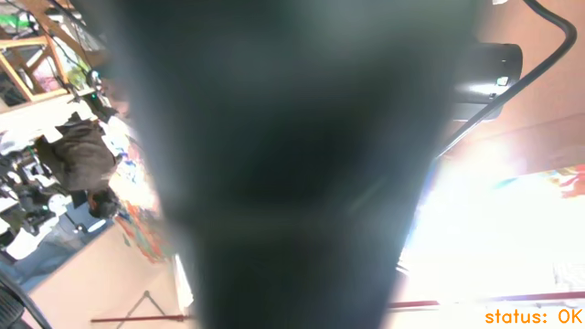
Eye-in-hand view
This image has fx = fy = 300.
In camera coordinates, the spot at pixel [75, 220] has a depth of 293 cm.
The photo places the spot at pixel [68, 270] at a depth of 298 cm.
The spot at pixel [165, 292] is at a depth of 325 cm.
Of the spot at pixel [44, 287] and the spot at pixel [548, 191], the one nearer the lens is the spot at pixel [548, 191].
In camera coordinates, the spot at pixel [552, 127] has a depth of 66 cm.
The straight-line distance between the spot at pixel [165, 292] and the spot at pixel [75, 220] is 119 cm.
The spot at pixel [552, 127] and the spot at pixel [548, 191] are 103 cm apart.
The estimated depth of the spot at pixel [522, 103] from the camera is 64 cm.
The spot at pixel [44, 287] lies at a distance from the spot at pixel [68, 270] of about 22 cm.
